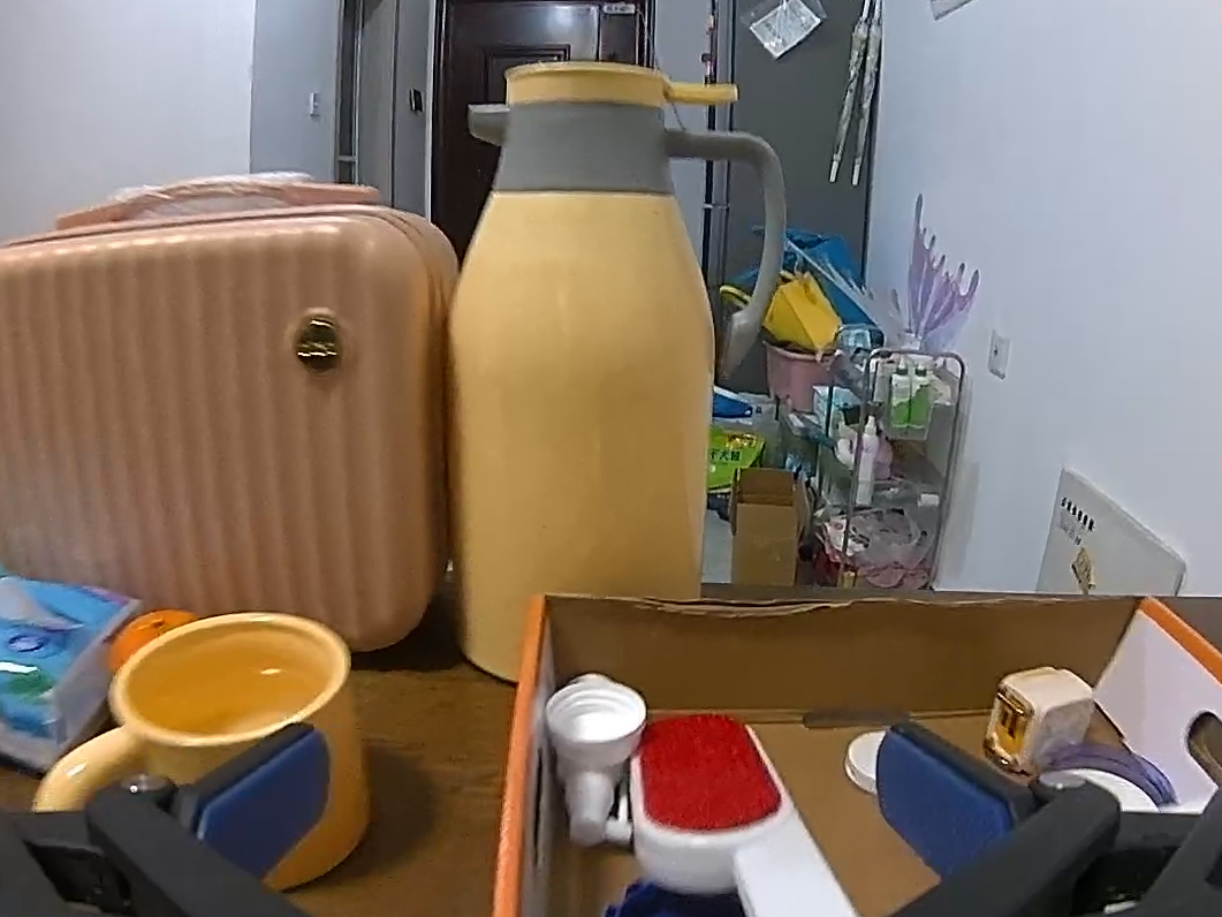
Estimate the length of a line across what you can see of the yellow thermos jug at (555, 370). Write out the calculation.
Actual size ≈ 13.2 cm
Opposite edges: (452, 361), (711, 386)
Size in the image = sqrt((711 - 452)^2 + (386 - 361)^2) = 260 px
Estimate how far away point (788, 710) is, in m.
0.423
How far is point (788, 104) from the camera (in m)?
2.677
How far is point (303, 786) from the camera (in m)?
0.126
